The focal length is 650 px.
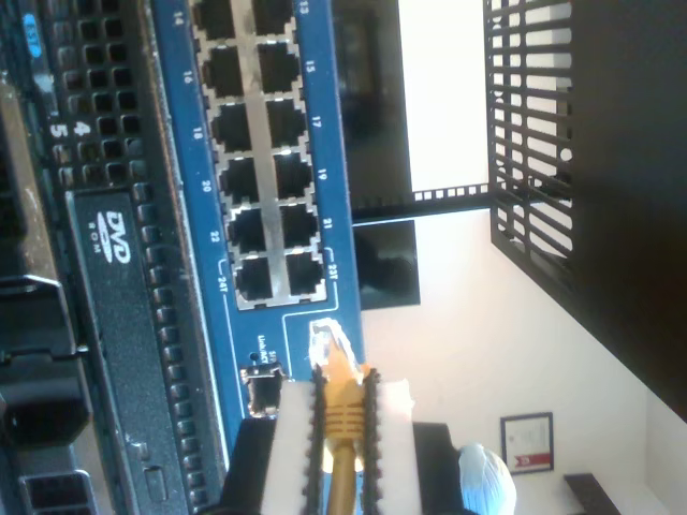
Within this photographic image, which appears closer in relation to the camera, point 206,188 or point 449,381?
point 206,188

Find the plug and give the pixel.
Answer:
(327, 350)

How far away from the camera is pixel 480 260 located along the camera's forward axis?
387.6 centimetres

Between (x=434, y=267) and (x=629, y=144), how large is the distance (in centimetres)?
354.9

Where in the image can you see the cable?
(344, 455)

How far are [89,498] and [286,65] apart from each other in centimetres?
12.9

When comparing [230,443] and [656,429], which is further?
[656,429]

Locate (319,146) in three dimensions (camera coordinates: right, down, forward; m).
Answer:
(-0.009, -0.029, 0.176)

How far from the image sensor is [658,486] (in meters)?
4.42

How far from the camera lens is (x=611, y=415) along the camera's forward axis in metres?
4.43

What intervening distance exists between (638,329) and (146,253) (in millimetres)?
278

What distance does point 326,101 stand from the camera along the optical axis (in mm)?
173

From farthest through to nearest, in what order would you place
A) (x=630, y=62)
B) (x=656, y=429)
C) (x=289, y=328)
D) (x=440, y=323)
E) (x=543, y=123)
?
(x=656, y=429), (x=440, y=323), (x=543, y=123), (x=630, y=62), (x=289, y=328)

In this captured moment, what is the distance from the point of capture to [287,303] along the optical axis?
0.19 m

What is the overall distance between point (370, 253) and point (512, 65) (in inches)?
108.68

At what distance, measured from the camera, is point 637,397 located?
4.40 metres

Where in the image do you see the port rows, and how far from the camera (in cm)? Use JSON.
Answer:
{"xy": [263, 192], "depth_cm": 17.8}

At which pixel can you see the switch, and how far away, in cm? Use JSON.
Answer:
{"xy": [321, 160], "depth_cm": 17.7}

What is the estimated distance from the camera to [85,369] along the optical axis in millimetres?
175

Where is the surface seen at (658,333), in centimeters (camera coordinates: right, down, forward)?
(15.3, 3.9, 32.8)

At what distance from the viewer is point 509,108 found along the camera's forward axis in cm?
53.4
